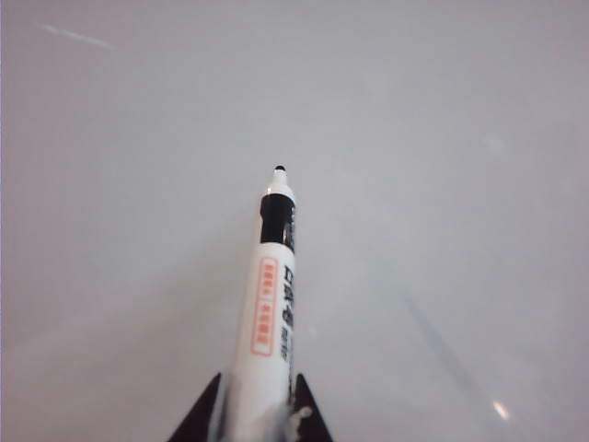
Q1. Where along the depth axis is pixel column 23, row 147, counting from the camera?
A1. 10 inches

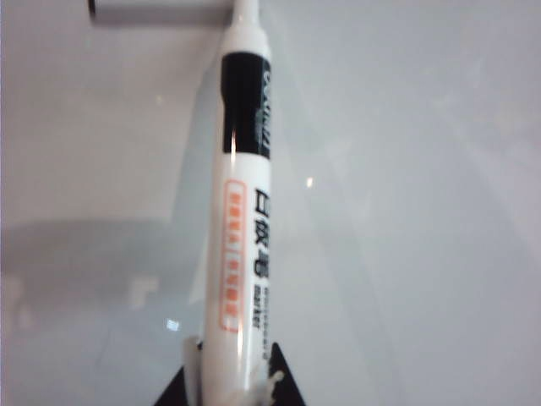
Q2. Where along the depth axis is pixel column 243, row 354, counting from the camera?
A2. 3 inches

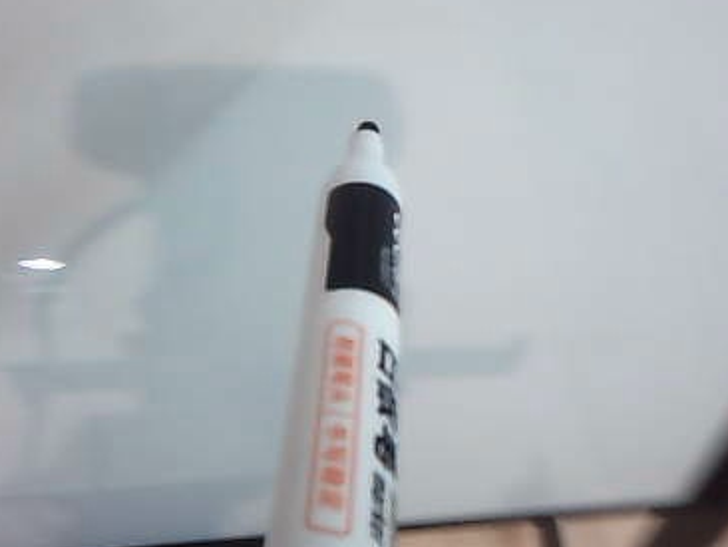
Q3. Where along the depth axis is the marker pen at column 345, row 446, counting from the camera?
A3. 4 inches

